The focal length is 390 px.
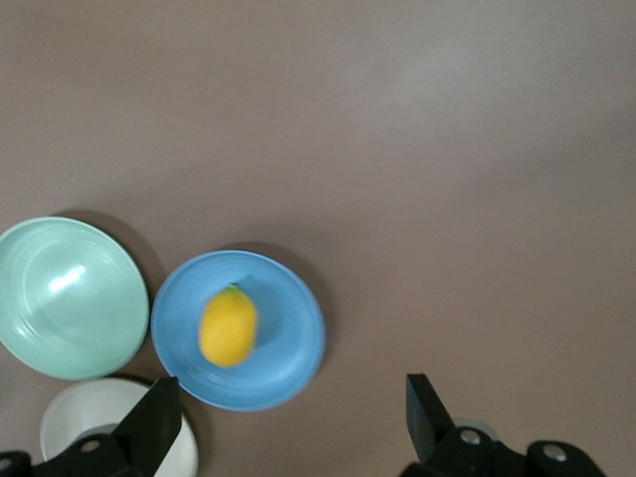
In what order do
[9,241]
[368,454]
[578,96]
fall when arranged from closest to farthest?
[578,96]
[9,241]
[368,454]

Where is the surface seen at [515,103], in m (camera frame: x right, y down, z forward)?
(0.201, -0.140, 0.393)

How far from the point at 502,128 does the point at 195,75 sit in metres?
0.327

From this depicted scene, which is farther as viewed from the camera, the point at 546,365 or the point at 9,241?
the point at 546,365

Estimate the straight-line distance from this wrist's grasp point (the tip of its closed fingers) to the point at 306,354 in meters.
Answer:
0.286

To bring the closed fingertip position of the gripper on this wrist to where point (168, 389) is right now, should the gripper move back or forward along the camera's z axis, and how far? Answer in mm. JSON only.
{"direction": "back", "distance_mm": 27}

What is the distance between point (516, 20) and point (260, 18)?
0.255 m

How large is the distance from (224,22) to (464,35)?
0.244m

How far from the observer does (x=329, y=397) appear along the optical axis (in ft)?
1.552

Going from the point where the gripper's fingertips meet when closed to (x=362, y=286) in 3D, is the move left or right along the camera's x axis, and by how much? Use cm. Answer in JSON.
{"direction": "right", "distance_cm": 5.9}

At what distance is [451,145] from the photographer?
1.328ft

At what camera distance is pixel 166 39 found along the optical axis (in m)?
0.396

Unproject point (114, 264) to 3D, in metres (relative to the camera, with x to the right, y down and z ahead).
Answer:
(-0.230, 0.028, 0.428)

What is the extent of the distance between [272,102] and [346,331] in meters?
0.270

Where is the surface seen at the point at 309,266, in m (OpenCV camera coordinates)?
(-0.012, 0.030, 0.440)

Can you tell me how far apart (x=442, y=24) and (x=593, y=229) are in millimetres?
271

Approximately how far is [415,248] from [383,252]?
0.037 m

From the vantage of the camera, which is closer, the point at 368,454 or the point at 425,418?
the point at 425,418

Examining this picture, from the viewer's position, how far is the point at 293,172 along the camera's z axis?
16.49 inches

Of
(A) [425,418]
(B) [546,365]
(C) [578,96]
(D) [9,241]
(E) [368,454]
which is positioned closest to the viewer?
(A) [425,418]

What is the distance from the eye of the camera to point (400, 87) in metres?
0.395

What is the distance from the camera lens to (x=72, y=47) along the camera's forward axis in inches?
15.82

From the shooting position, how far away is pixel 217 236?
1.434ft

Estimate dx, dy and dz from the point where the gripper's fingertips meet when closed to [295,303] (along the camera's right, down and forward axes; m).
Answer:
(-0.017, 0.012, 0.270)

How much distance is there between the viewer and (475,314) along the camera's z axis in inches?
17.41

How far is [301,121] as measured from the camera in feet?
1.336
